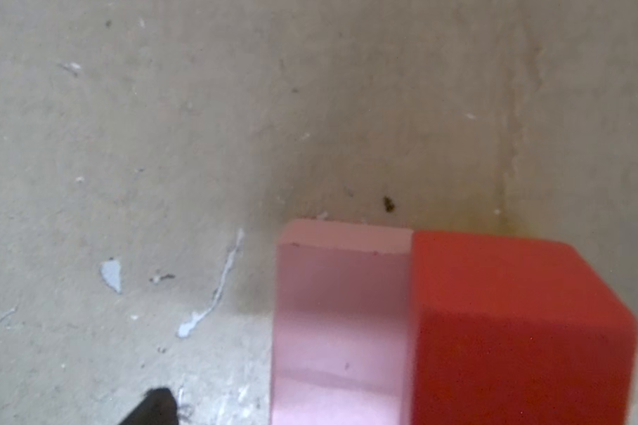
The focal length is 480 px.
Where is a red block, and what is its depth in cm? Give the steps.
Location: (523, 340)
Edge pixels: (403, 400), (625, 415)
Size in the image = sqrt((625 - 403)^2 + (415 - 400)^2) = 223 px
Physical size: about 3.0 cm
Distance from the camera = focal length * physical size / size in the image = 480 * 3.0 / 223 = 6.5 cm
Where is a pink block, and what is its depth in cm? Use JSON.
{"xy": [340, 319], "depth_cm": 9.7}
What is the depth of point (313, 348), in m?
0.098
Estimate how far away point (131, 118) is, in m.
0.110
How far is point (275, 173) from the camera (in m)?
0.109
